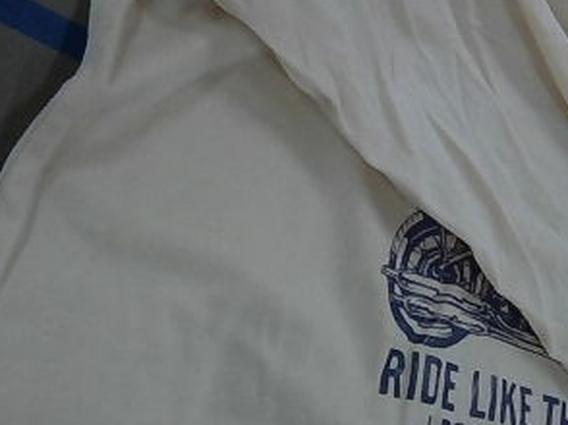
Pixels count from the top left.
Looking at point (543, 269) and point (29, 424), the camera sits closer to point (29, 424).
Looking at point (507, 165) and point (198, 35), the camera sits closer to point (198, 35).
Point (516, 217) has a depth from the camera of 33.9cm.
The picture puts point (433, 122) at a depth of 32.5cm.
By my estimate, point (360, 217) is 31.0cm from the camera.
